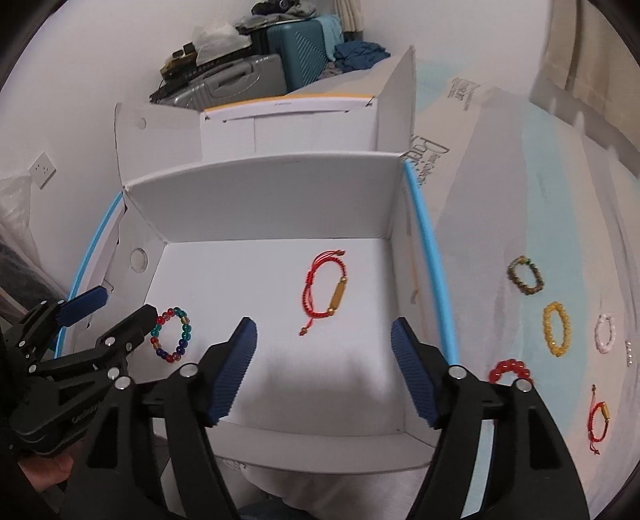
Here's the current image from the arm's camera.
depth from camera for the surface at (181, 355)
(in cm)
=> Somewhere near 23.1 centimetres.
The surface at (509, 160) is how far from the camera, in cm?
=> Somewhere near 40.9 centimetres.
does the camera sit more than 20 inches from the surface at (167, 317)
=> No
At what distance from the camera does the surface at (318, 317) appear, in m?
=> Close to 0.247 metres.
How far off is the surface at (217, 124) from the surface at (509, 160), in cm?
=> Around 62.5 centimetres.
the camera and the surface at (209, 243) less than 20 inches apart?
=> Yes
